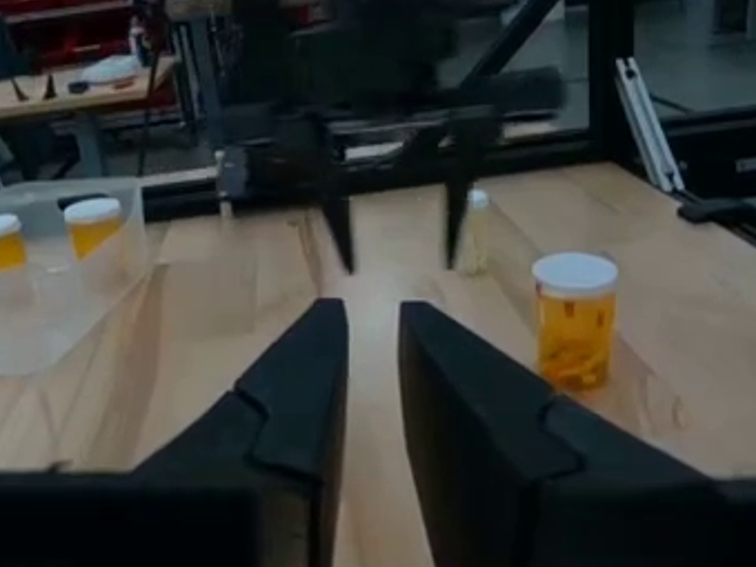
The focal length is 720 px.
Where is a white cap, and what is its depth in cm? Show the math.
Location: (572, 274)
Edges: (534, 275), (617, 275)
Span in pixels = 617 - 534 = 83 px
Real span ~ 4.3 cm
Depth = focal length * real span / span in pixels = 720 * 4.3 / 83 = 37.3 cm
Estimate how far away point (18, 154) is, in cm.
325.1
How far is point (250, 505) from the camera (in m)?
0.035
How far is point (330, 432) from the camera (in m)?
0.072
